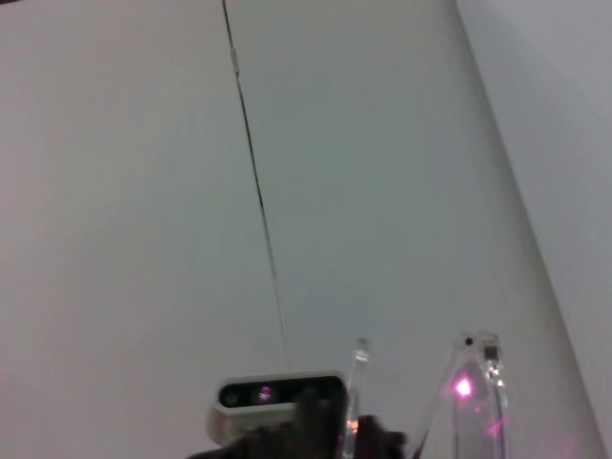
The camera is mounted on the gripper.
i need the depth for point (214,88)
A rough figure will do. about 34 inches
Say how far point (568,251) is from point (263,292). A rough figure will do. about 15 inches
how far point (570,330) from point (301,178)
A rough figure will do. about 16 inches
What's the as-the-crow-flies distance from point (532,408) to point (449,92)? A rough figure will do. about 18 inches
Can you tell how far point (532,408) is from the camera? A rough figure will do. about 29 inches
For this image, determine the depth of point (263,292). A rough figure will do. about 31 inches
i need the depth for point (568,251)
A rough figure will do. about 28 inches
